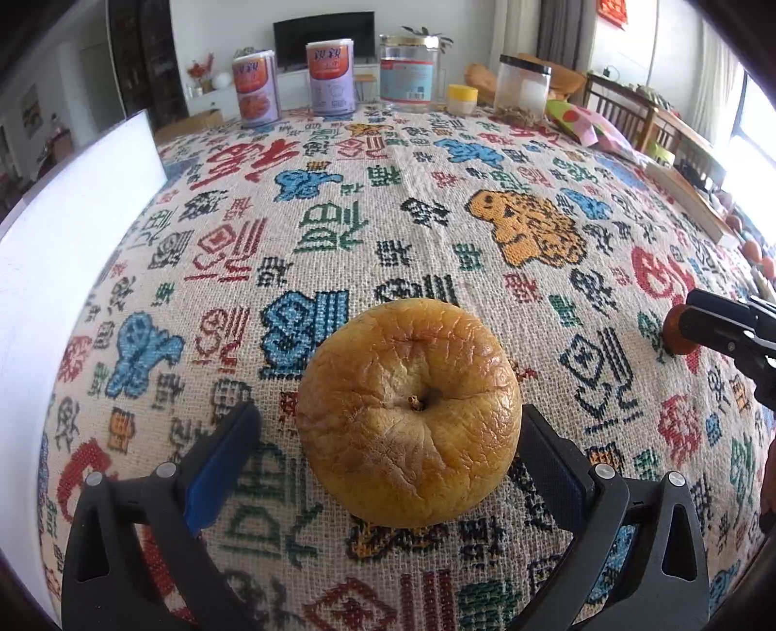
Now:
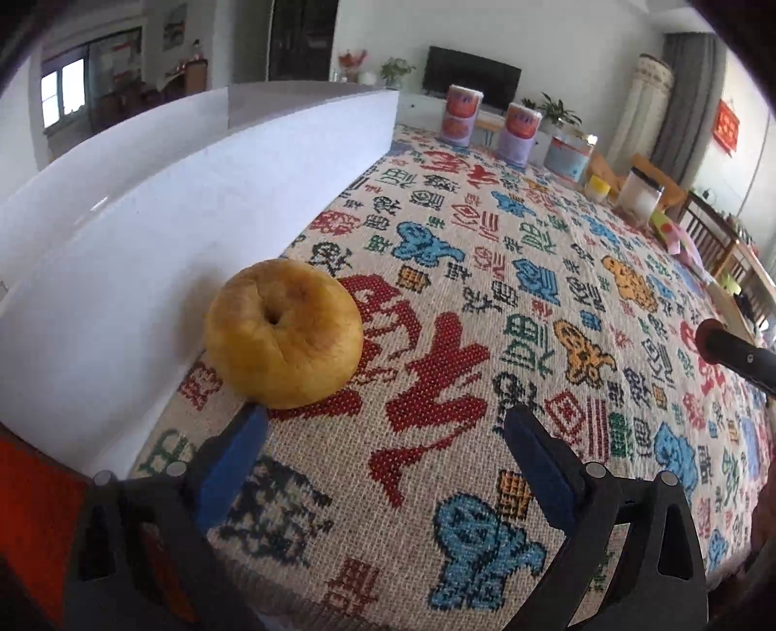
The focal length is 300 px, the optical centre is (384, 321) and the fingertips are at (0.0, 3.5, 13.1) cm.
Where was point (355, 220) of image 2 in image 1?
[88, 343]
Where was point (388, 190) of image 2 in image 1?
[132, 262]
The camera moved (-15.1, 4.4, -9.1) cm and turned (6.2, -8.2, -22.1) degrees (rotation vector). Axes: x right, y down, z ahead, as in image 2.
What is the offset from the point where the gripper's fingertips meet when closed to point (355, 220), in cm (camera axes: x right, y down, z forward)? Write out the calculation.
Same point in image 1: (88, 343)
Lens distortion: too large to triangulate
Depth ≈ 24.8 cm
Right of the camera ≈ -2.4 cm
Down from the camera ≈ -8.7 cm
Offset = (right, down, depth) - fingertips = (-2.4, -8.7, 24.8) - (0.0, 3.5, 13.1) = (-2.4, -12.2, 11.7) cm
Between the fingers? no
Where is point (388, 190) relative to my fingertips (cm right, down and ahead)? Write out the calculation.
Same point in image 1: (132, 262)
Lens distortion: too large to triangulate
Depth ≈ 29.8 cm
Right of the camera ≈ 0.4 cm
Down from the camera ≈ -13.8 cm
Offset = (right, down, depth) - fingertips = (0.4, -13.8, 29.8) - (0.0, 3.5, 13.1) = (0.4, -17.3, 16.7) cm
Between the fingers? no
